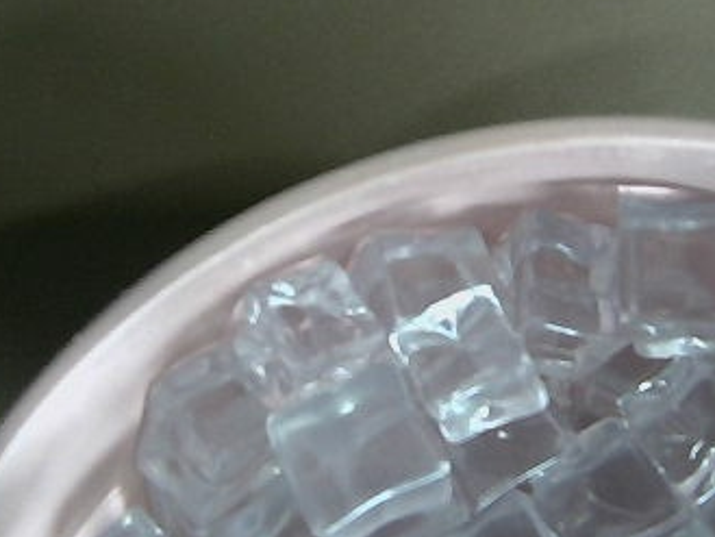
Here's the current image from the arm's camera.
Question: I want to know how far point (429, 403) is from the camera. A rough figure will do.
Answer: 7 inches

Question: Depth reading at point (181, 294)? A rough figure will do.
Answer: 6 inches

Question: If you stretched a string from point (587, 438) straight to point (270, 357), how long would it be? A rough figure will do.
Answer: 2 inches

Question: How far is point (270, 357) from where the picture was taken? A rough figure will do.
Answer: 7 inches

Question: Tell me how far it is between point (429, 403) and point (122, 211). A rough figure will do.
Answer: 4 inches

